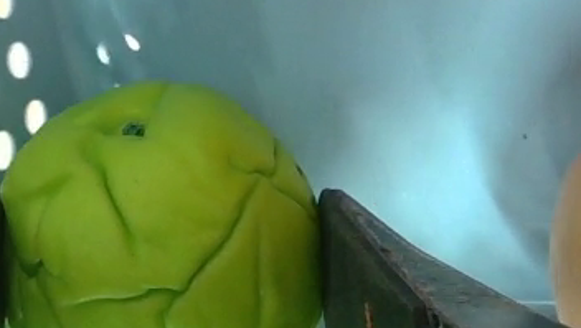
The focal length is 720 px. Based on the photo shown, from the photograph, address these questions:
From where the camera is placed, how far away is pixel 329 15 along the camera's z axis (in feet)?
0.542

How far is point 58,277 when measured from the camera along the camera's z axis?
0.119 metres

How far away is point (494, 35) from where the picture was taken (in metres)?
0.163

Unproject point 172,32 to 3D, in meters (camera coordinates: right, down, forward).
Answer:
(-0.029, -0.033, 0.172)

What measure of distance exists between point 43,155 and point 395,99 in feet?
0.281

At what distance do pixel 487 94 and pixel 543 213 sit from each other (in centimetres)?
3.6

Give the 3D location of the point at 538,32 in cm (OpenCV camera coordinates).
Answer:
(5.3, -2.9, 16.1)

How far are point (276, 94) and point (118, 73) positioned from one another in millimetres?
41

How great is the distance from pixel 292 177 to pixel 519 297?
0.092m

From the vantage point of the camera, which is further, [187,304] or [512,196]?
[512,196]

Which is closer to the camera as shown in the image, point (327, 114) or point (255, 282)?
point (255, 282)

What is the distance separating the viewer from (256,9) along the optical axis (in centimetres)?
16.6

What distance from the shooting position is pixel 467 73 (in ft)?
0.554

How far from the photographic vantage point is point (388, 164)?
18.4cm

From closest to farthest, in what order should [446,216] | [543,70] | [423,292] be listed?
[423,292], [543,70], [446,216]

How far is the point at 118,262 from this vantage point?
4.62 inches

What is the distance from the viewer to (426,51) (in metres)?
0.167

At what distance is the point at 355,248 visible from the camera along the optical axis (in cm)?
12.3

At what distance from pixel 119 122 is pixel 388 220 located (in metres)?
0.088

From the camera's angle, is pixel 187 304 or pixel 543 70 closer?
pixel 187 304

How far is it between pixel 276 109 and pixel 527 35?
0.196 feet

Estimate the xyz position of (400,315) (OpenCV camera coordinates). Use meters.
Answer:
(0.015, 0.021, 0.104)

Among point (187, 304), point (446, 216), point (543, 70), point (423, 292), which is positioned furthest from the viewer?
point (446, 216)
